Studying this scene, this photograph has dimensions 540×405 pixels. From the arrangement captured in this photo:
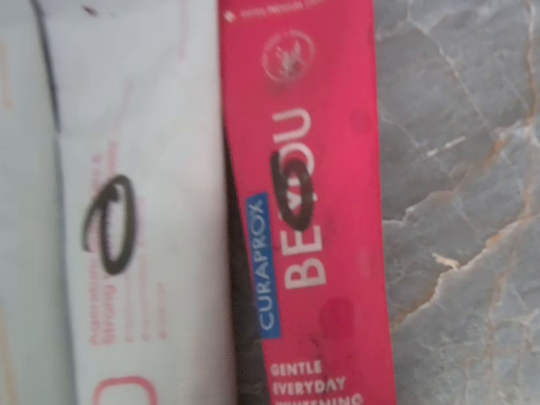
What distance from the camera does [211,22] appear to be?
108 mm

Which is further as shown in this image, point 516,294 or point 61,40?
point 61,40

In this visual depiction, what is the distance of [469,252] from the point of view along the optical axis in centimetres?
9.5

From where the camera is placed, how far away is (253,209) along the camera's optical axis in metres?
0.089

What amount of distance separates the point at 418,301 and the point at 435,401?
0.092 ft

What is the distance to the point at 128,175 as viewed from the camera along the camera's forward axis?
0.100 meters

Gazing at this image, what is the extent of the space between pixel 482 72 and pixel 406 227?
46 millimetres

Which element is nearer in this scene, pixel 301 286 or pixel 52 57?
pixel 301 286

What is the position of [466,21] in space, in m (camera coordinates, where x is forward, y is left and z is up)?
(0.102, -0.056, 0.048)

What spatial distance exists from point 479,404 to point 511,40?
98mm

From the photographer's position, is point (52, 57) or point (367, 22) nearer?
point (367, 22)

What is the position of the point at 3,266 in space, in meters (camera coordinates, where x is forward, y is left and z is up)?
(0.100, 0.060, -0.015)

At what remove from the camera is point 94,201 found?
9.9cm

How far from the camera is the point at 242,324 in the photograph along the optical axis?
108 mm

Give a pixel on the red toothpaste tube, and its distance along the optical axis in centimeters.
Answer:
[314,263], 7.9 centimeters

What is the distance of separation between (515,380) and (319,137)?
84 millimetres

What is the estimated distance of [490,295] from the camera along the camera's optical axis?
9.3 centimetres

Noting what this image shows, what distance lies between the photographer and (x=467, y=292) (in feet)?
0.309
